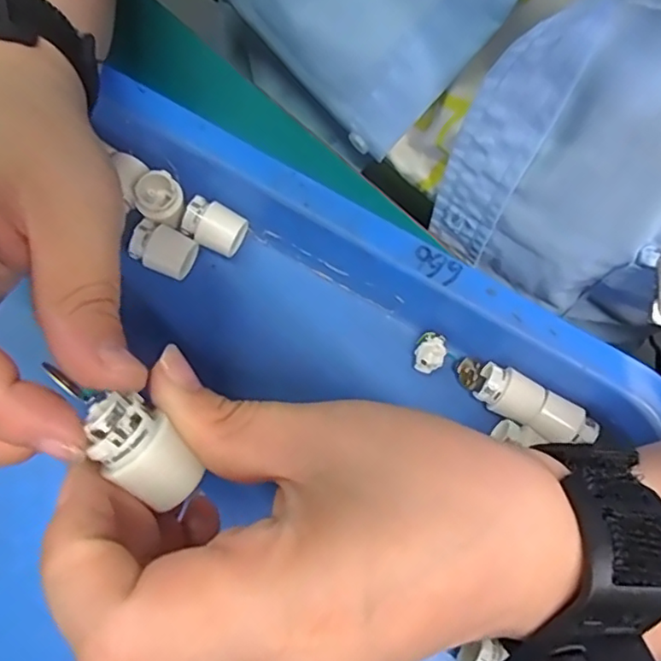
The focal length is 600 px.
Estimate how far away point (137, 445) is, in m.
0.146
